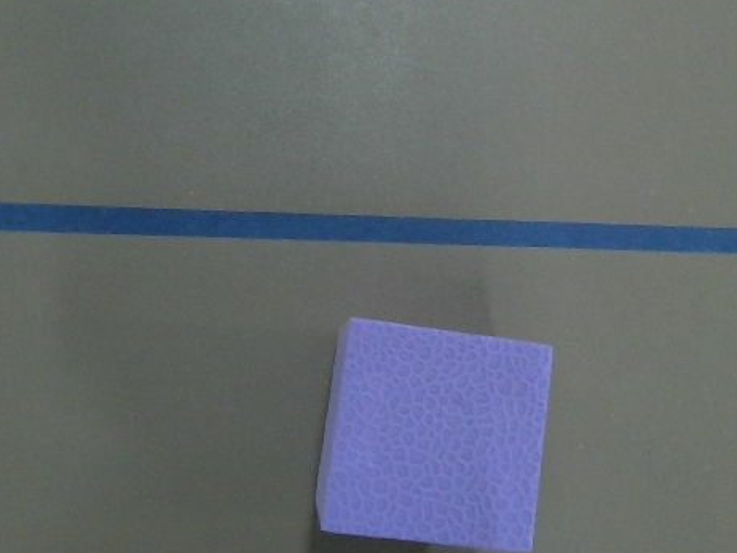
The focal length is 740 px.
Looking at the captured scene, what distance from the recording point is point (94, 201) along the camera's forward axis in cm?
26.7

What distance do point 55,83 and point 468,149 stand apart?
0.507 ft

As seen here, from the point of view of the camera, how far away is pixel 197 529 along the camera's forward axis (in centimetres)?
25.8

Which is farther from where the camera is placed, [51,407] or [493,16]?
[493,16]

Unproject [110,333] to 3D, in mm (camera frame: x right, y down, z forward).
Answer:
(-93, 21, 263)

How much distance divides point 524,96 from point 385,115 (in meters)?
0.055

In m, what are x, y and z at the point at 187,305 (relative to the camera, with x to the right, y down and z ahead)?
(-0.066, 0.010, 0.266)

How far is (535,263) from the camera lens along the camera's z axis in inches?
11.08

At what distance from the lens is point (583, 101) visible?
0.290m

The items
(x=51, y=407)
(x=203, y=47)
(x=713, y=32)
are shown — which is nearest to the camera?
(x=51, y=407)

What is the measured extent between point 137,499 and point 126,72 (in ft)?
0.510

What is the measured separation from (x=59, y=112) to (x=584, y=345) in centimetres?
21.3

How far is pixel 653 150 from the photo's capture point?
29.1 cm

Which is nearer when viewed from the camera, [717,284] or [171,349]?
[171,349]

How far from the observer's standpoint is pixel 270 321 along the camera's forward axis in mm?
269

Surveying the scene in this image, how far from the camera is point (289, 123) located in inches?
10.94

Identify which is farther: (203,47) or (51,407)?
(203,47)

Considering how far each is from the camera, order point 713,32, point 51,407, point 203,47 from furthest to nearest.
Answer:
point 713,32, point 203,47, point 51,407

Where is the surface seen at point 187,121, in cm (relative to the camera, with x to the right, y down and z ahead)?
(-6.7, -5.7, 27.4)

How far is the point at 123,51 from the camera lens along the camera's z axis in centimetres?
27.4

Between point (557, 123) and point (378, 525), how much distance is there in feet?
0.555

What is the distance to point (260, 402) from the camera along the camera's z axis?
0.870 ft

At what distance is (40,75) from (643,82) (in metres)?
0.229
